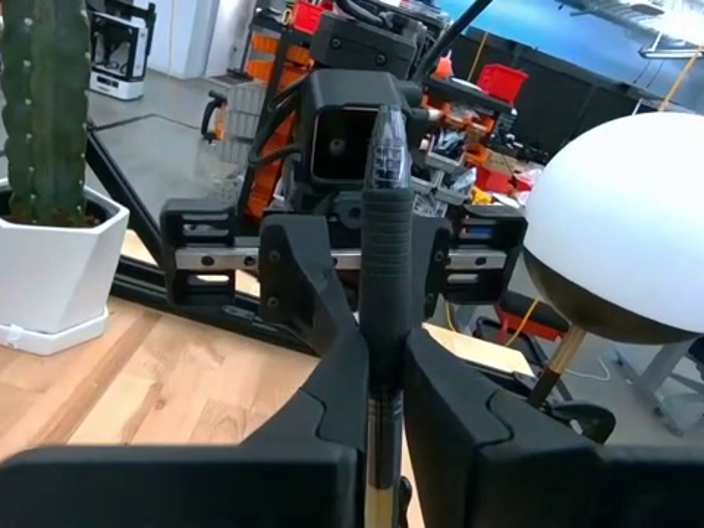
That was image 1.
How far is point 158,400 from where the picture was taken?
18.1 inches
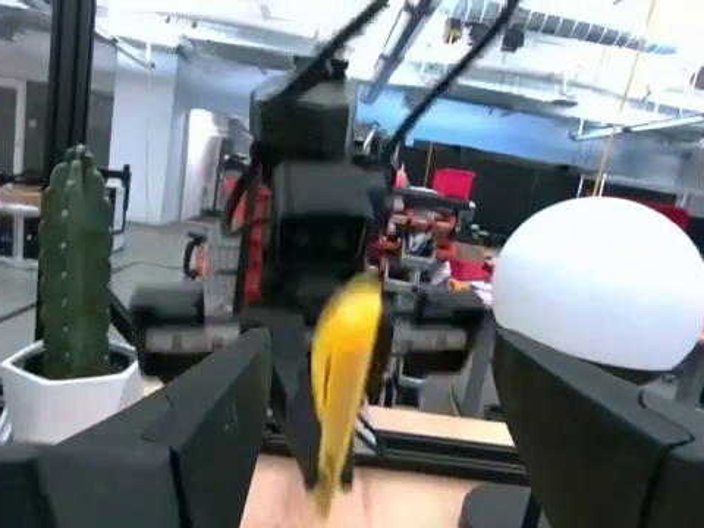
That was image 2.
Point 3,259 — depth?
161.6 inches
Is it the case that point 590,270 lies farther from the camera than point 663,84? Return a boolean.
false
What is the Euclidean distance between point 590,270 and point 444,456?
14.4 inches
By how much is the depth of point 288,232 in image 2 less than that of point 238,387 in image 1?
11.2 inches
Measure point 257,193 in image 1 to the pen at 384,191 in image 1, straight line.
97.2 inches
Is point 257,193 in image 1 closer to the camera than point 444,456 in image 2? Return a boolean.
false
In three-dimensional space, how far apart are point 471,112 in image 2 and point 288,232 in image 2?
196.7 inches
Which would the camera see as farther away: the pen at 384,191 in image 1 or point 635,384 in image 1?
point 635,384 in image 1
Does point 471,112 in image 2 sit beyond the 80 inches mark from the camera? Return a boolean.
true
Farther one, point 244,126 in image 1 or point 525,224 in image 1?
point 244,126 in image 1
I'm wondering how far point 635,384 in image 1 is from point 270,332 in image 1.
114.8 inches
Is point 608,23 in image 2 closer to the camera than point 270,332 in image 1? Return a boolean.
false
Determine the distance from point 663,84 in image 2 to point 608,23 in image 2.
40.7 inches
